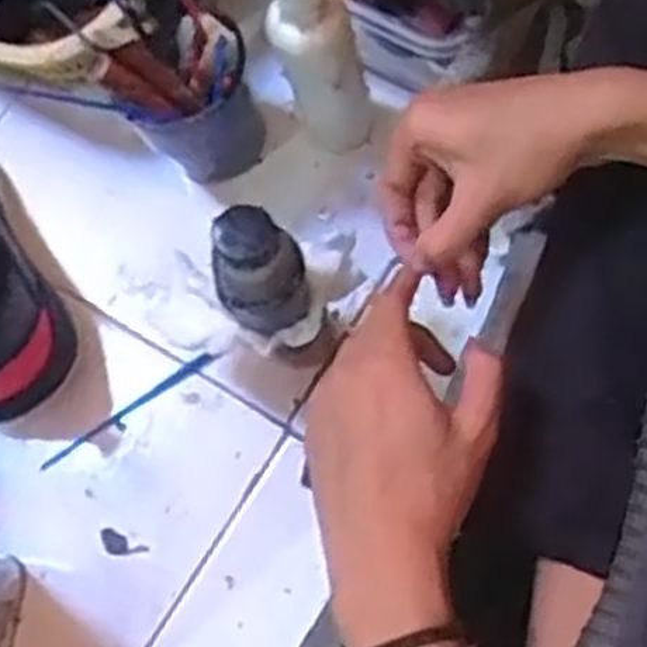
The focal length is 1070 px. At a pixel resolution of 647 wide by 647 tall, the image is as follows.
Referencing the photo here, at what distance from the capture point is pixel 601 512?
1.618 feet

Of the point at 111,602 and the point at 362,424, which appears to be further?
the point at 111,602

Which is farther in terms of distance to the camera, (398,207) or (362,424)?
(398,207)

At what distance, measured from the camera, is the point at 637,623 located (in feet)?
1.455

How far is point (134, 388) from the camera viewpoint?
2.637 feet

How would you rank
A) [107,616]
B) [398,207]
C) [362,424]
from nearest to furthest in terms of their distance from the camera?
[362,424] < [398,207] < [107,616]

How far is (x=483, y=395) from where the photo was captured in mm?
496

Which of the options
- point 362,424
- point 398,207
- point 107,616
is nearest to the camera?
point 362,424

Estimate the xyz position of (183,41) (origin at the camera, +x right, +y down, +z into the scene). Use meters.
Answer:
(-0.080, -0.164, 0.637)

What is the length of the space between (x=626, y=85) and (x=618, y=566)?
0.216 metres

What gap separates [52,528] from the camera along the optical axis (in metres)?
0.690

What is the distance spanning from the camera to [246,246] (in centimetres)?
53.1

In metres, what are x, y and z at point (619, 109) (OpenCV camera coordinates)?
(0.133, -0.096, 0.469)

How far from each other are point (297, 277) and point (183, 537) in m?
0.196

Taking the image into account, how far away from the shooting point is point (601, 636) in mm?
452

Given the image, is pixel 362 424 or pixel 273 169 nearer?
pixel 362 424

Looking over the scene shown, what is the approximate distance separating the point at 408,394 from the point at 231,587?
9.58 inches

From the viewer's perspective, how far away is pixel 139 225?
84.8cm

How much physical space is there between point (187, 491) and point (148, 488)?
25 mm

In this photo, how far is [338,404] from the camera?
48.2 centimetres

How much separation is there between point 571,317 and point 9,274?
0.341m

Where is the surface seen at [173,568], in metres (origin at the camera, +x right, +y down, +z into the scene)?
(-0.089, 0.149, 0.672)

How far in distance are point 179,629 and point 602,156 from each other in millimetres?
383
